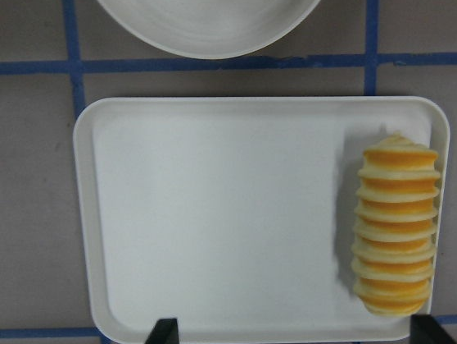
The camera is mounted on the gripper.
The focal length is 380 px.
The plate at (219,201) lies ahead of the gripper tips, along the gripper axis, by 7.1 in.
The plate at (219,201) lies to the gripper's left.
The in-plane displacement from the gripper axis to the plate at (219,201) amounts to 2.0 in to the left and 1.0 in up.
